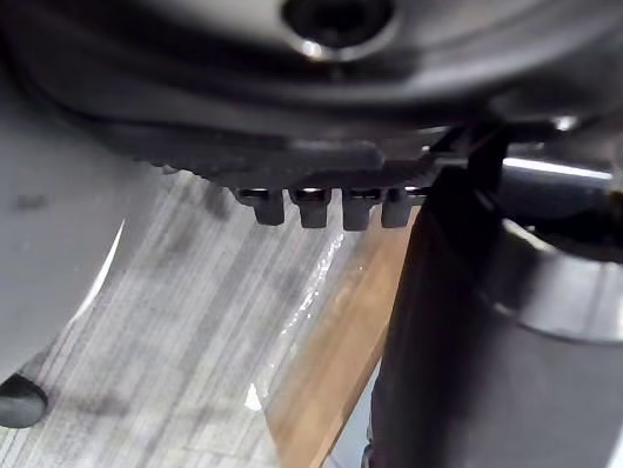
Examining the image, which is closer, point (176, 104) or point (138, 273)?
point (176, 104)

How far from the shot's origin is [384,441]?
0.237 ft

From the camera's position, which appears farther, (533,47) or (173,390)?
(173,390)

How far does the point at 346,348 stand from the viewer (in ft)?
2.02

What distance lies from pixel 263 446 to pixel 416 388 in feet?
2.89

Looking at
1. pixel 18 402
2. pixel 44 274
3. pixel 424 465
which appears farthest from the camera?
pixel 18 402

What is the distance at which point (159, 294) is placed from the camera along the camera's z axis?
645 mm

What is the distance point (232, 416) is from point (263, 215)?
2.467 ft

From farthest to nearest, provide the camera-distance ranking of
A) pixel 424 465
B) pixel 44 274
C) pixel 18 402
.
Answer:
pixel 18 402, pixel 44 274, pixel 424 465

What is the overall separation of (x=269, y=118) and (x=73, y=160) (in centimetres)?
5.1

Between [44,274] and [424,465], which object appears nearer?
[424,465]

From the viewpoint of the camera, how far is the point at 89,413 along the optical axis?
645 millimetres

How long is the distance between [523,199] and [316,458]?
640 mm

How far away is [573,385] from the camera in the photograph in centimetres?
4.5

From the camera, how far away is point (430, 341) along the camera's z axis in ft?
0.19

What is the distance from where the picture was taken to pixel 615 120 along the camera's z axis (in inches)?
1.88

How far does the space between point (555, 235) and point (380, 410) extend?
0.05m

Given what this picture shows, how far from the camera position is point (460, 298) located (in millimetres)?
52

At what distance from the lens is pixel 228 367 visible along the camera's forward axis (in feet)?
2.38

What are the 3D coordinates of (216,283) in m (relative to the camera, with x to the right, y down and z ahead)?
(-0.179, 0.096, 0.677)

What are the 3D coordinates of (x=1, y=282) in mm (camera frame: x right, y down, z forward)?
(-63, 10, 75)

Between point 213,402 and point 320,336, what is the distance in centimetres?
26.7

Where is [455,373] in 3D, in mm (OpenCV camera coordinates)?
(23, 22, 53)
